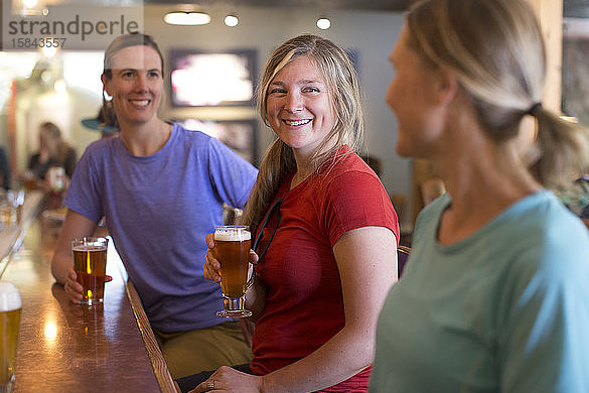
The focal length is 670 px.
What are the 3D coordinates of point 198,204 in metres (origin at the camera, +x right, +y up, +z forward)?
(-0.31, -0.02, 2.20)

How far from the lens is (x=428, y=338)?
0.91 meters

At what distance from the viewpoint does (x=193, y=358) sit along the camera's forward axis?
6.57 ft

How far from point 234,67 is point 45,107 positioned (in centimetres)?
277

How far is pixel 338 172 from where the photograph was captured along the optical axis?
5.02 feet

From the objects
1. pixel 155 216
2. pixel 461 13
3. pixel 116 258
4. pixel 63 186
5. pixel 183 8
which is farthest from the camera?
pixel 183 8

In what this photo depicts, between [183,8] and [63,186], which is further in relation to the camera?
[183,8]

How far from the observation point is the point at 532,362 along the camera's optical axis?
0.77m

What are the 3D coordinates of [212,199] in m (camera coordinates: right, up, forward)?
(-0.27, -0.01, 2.25)

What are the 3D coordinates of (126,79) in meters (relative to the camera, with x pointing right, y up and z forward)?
(-0.57, 0.39, 2.25)

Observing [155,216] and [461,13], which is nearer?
[461,13]

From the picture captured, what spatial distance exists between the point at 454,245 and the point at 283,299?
746mm

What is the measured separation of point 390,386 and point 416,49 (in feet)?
1.63

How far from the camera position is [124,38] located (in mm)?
2265

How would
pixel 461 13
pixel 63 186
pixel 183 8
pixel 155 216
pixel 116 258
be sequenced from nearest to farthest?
pixel 461 13 < pixel 155 216 < pixel 116 258 < pixel 63 186 < pixel 183 8

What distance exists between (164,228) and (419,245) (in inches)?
48.6

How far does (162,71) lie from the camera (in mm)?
2351

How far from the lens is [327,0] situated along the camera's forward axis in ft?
23.8

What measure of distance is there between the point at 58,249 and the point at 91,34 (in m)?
1.27

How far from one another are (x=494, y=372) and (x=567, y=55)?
986cm

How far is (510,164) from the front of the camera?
90cm

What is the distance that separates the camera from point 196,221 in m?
2.20
